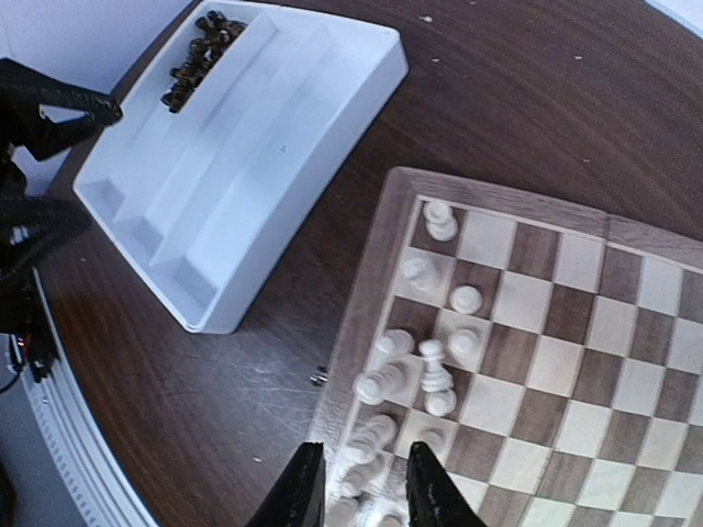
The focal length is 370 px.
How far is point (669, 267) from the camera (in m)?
0.17
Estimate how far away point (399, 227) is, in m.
0.23
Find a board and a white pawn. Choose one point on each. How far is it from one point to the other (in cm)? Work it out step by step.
Board: pixel (575, 427), depth ≈ 17.2 cm
White pawn: pixel (377, 384), depth ≈ 16.6 cm
Gap in the image plane ≈ 12.0 cm
Depth gap = 17.2 - 16.6 = 0.6 cm
Straight-line distance = sqrt(gap in the image plane^2 + depth gap^2) = sqrt(12.0^2 + 0.6^2) = 12.0 cm
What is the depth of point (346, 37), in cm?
28.5
